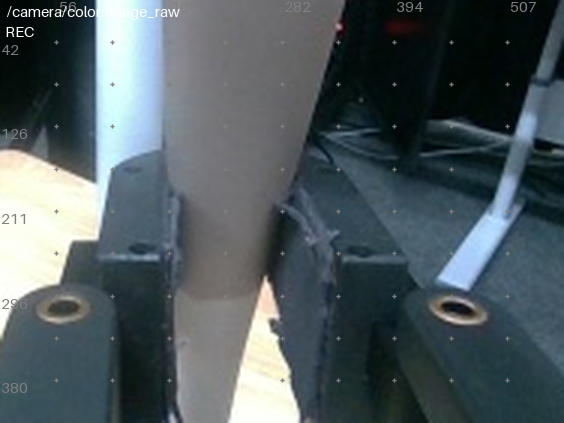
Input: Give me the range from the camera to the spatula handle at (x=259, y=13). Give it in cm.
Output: 7.1 cm
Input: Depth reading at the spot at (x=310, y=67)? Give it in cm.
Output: 7.9 cm
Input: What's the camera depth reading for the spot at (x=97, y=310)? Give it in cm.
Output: 6.9 cm
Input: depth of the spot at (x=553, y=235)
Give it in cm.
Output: 168.5 cm
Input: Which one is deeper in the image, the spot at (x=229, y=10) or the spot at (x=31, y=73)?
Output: the spot at (x=31, y=73)
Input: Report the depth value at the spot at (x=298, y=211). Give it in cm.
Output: 9.0 cm
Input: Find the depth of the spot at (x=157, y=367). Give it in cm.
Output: 7.9 cm
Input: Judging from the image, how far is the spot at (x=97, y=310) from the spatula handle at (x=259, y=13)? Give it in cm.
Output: 3.7 cm
